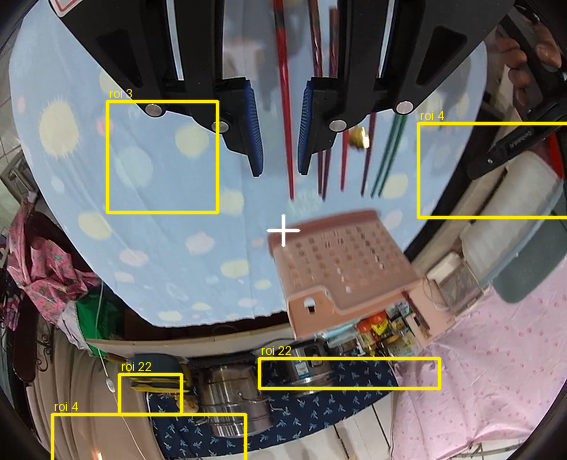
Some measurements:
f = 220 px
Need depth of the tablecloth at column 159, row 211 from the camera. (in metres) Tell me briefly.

Around 0.233 metres.

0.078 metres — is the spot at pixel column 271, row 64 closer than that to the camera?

No

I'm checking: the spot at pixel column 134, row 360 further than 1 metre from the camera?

No

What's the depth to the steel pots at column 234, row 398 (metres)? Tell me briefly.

About 0.610 metres from the camera.

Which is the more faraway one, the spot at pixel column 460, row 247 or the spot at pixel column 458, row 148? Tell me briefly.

The spot at pixel column 460, row 247, it's more distant.

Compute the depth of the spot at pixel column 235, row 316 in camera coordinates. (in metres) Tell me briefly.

The depth is 0.520 metres.

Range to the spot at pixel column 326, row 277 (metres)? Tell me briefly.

Looks like 0.261 metres.

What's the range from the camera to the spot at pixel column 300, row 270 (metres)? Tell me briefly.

It's roughly 0.273 metres from the lens.

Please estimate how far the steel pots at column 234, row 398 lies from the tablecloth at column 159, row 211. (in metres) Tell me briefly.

0.776 metres or so.

